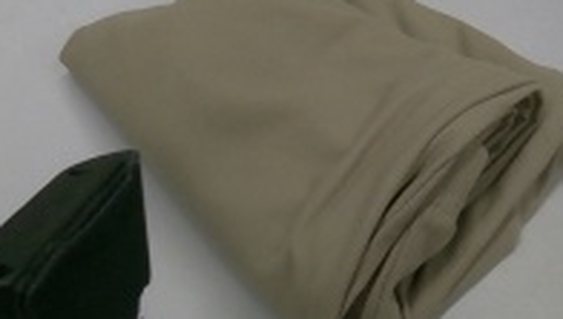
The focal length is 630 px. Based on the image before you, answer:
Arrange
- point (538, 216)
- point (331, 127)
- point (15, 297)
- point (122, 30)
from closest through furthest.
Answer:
point (15, 297), point (331, 127), point (538, 216), point (122, 30)

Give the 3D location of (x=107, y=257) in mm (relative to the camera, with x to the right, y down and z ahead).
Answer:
(-23, 13, 85)

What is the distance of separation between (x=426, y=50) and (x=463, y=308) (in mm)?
92

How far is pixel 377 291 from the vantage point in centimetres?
17.4

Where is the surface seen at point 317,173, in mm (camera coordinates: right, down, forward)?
(11, 4, 189)

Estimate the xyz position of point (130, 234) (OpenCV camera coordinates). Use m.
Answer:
(-0.022, 0.011, 0.092)

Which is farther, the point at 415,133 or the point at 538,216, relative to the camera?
the point at 538,216

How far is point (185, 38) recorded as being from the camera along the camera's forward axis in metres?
0.236

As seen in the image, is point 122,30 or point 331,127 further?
point 122,30

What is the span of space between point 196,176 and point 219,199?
0.044ft

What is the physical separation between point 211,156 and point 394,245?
0.068 m

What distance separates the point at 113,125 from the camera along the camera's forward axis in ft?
0.846

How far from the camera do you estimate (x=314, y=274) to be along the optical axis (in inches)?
6.80

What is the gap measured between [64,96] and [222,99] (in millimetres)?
89

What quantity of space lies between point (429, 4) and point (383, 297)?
16.9 cm

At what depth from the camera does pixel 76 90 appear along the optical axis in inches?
10.66

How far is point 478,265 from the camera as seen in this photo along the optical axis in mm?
205

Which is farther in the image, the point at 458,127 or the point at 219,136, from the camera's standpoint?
the point at 219,136

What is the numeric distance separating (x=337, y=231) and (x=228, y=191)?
0.135 feet

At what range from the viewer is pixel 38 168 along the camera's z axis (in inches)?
9.70

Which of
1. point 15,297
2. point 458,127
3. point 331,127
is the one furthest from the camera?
point 331,127

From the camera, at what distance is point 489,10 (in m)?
0.288

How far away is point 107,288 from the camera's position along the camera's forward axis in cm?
8.5
